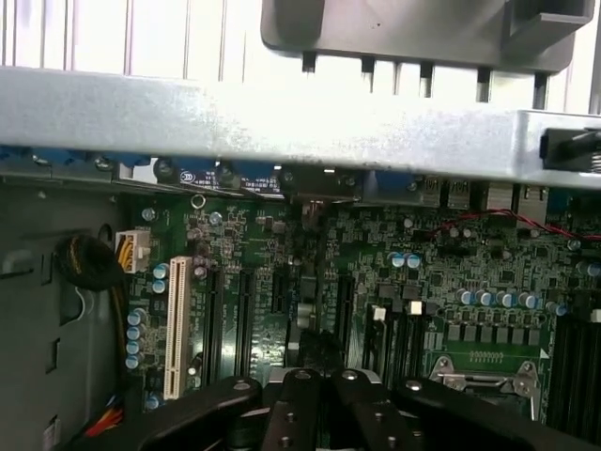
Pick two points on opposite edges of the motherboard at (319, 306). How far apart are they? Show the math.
Actual size ≈ 27.6 cm
Edges: (128, 300), (566, 314)
Size in pixels = √((566 − 128)² + (314 − 300)²) = 438 px
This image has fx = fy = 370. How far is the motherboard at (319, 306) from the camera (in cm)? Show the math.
Depth = focal length × actual size ÷ size in pixels = 370 × 27.6 ÷ 438 = 23.3 cm
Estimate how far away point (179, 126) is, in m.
0.080
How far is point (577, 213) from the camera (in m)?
0.235
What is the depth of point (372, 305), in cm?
23.4
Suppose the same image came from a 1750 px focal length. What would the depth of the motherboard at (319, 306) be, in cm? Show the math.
Depth = focal length × actual size ÷ size in pixels = 1750 × 27.6 ÷ 438 = 110.3 cm
